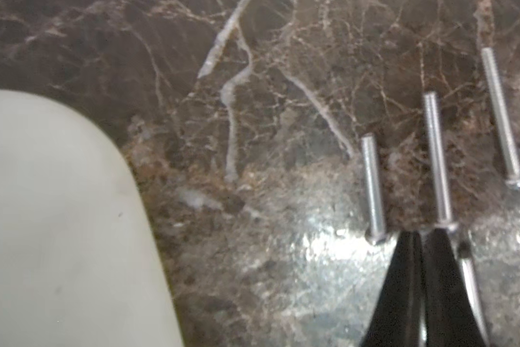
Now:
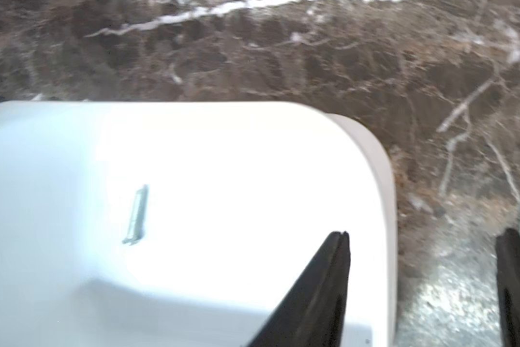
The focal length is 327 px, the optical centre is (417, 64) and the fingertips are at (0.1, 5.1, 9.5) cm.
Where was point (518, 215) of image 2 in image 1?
[357, 176]
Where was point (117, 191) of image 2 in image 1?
out of view
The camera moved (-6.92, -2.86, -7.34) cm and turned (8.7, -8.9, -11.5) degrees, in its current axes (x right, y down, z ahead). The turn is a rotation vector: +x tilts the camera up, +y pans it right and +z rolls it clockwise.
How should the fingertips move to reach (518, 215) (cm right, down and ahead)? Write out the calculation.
Match in image 1: (357, 176)
Lens distortion: small
Without the rotation = (357, 176) rotated by (-8.7, 8.9, 11.5) degrees = (379, 221)
Disparity in x = 379 − 518 = -139 px
Pixels from centre = 379 − 417 = -38 px
Depth = (focal length × move right − pixels from centre × move ahead) / disparity = (327 × (-6.92) − (-38) × (-7.34)) / (-139) = (-2262.84 − 278.92) / (-139) = -2541.76 / (-139) = 18.3 cm
Right of the camera ≈ 5.7 cm
Down from the camera ≈ 7.9 cm
From the fingertips = (right, down, depth) − fingertips = (5.7, 7.9, 18.3) − (0.1, 5.1, 9.5) = (5.6, 2.8, 8.8) cm
Between the fingers? no
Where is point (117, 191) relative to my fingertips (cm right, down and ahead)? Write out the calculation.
Match in image 1: out of view, so can't triangulate
Depth ≈ 22.7 cm
Right of the camera ≈ -20.9 cm
Down from the camera ≈ 8.2 cm
From the fingertips = (right, down, depth) − fingertips = (-20.9, 8.2, 22.7) − (0.1, 5.1, 9.5) = (-21.0, 3.1, 13.2) cm
Between the fingers? no
